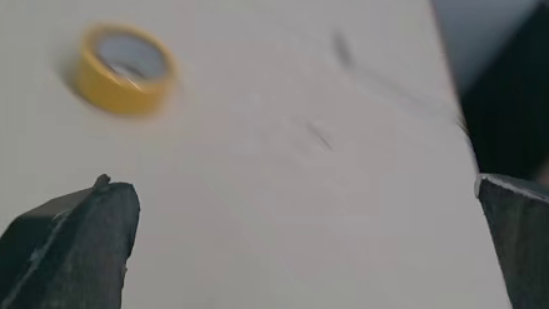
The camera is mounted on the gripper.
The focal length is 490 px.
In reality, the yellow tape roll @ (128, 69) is 4.4 cm wide.
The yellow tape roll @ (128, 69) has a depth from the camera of 23.2 cm.
